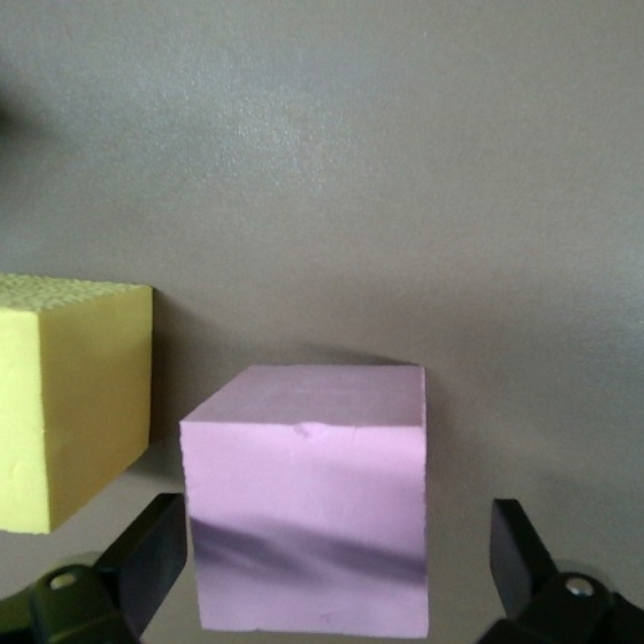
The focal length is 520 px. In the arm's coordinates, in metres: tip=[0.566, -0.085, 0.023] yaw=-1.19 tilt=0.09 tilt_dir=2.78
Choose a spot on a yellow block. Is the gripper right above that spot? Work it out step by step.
Yellow block: at (39, 397)
Where the gripper would land: (339, 524)
Offset right in the picture ≈ -0.073 m
Offset up in the picture ≈ 0.050 m
Picture right, in the arm's axes = (cos(yaw), sin(yaw)) = (cos(-1.19), sin(-1.19)) = (0.372, -0.928)
Picture up, in the arm's axes = (-sin(yaw), cos(yaw)) = (0.928, 0.372)
Move = offset right · picture right + offset up · picture up = -0.073 · (0.372, -0.928) + 0.050 · (0.928, 0.372) = (0.019, 0.086) m
New position = tip + move = (0.566, -0.085) + (0.019, 0.086) = (0.585, 0.001) m
Distance to move = √(0.019² + 0.086²) = 0.088 m
Lined up (within 0.02 m)? 0.088 ≥ 0.02, so no
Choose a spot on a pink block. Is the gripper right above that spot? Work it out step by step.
Pink block: at (307, 530)
Where the gripper would land: (339, 524)
Offset right in the picture ≈ -0.004 m
Offset up in the picture ≈ 0.015 m
Picture right, in the arm's axes = (cos(yaw), sin(yaw)) = (cos(-1.19), sin(-1.19)) = (0.372, -0.928)
Picture up, in the arm's axes = (-sin(yaw), cos(yaw)) = (0.928, 0.372)
Move = offset right · picture right + offset up · picture up = -0.004 · (0.372, -0.928) + 0.015 · (0.928, 0.372) = (0.012, 0.009) m
New position = tip + move = (0.566, -0.085) + (0.012, 0.009) = (0.578, -0.076) m
Distance to move = √(0.012² + 0.009²) = 0.015 m
Lined up (within 0.02 m)? 0.015 < 0.02, so yes
